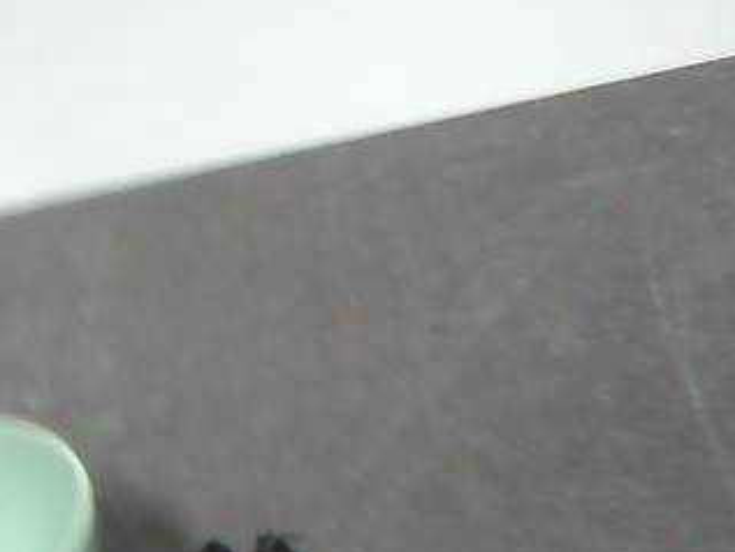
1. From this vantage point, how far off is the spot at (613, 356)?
433 millimetres.
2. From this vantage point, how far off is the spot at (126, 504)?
391 millimetres.
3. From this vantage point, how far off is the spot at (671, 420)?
389 millimetres.
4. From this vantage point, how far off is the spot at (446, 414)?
412 millimetres.
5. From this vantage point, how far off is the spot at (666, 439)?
379 millimetres.
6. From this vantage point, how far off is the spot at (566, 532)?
343 millimetres.
